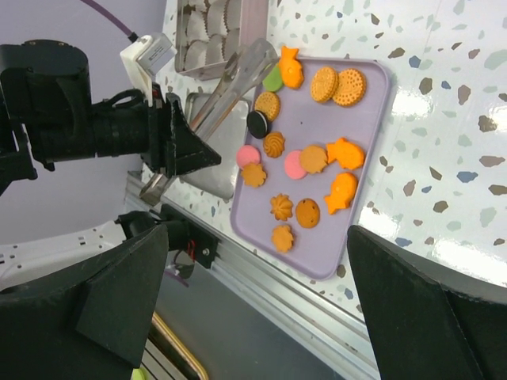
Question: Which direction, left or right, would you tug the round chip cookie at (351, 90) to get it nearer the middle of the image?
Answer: left

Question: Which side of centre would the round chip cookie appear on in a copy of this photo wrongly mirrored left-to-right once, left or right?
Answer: left

